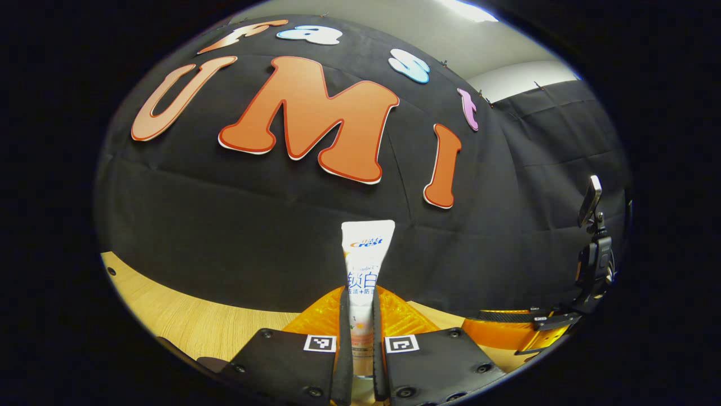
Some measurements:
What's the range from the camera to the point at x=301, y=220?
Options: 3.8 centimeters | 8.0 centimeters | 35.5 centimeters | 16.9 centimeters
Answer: 35.5 centimeters
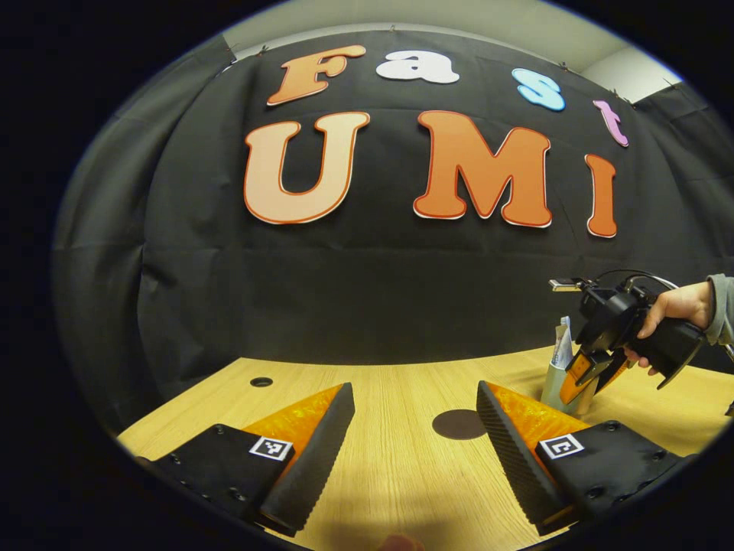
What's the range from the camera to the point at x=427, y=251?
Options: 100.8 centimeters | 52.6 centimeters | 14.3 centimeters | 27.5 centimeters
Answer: 52.6 centimeters
